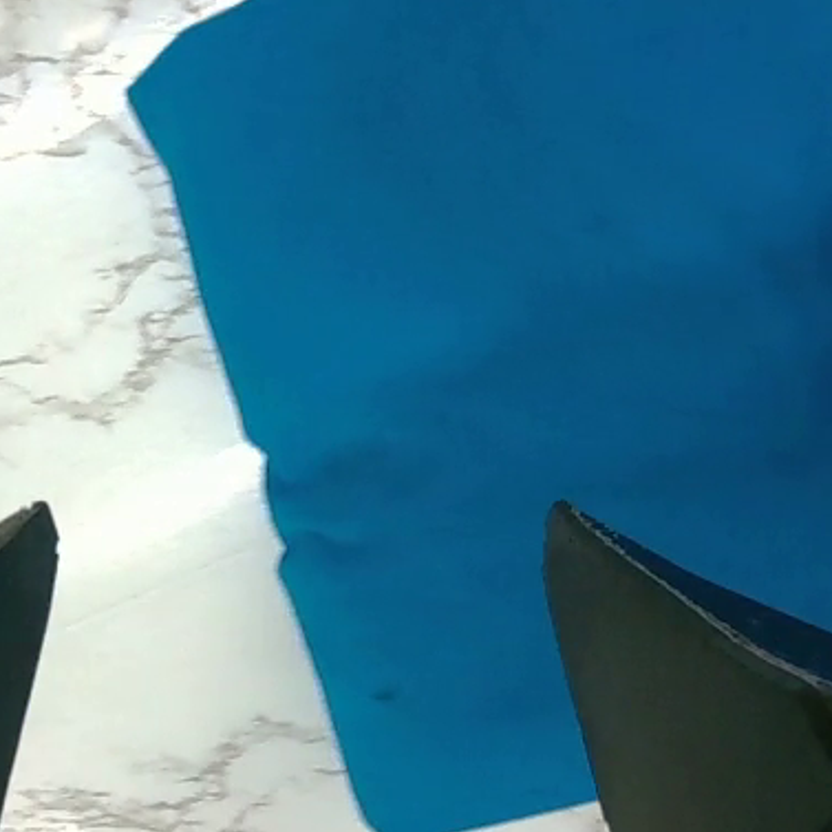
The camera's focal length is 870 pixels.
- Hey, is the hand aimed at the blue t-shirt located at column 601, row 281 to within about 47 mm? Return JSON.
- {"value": false}
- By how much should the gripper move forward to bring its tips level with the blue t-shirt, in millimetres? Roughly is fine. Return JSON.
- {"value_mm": 79}
